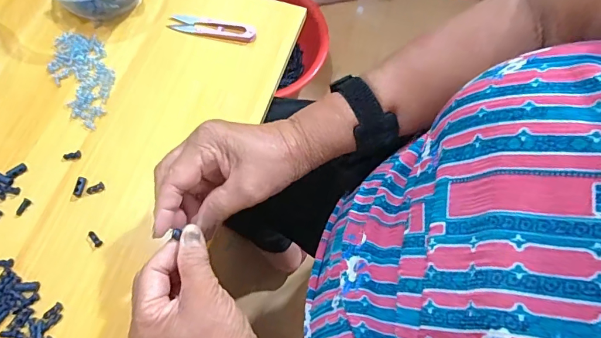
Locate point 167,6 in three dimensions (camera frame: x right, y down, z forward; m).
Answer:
(-0.159, -0.193, 0.480)

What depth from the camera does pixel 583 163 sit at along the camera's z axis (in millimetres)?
179

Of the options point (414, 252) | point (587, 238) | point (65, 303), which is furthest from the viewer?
point (65, 303)

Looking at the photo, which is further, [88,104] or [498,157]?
[88,104]

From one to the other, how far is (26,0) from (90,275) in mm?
350

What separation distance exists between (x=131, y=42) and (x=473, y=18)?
1.153ft

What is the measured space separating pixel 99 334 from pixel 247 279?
0.506 metres

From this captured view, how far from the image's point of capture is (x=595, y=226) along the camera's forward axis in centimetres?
17.0

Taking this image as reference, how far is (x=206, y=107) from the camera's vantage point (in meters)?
0.444

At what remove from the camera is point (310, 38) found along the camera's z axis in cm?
101.4

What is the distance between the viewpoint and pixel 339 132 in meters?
0.330

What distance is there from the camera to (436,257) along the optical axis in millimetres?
215

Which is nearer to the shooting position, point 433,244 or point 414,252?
point 433,244

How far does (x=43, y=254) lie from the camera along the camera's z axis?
0.372 metres

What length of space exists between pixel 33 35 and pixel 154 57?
145mm

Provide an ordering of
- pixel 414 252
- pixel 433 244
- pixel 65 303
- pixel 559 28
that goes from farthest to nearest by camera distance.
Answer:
pixel 65 303
pixel 559 28
pixel 414 252
pixel 433 244

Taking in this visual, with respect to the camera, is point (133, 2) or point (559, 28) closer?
point (559, 28)

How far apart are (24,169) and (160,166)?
17.8 centimetres

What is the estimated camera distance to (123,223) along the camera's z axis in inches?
15.32

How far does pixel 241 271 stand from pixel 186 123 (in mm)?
486

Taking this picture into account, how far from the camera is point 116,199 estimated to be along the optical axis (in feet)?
1.301

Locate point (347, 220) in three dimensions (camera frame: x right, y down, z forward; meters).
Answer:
(0.035, 0.039, 0.329)

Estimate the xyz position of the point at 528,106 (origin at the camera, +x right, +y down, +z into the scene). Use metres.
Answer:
(0.107, -0.030, 0.205)
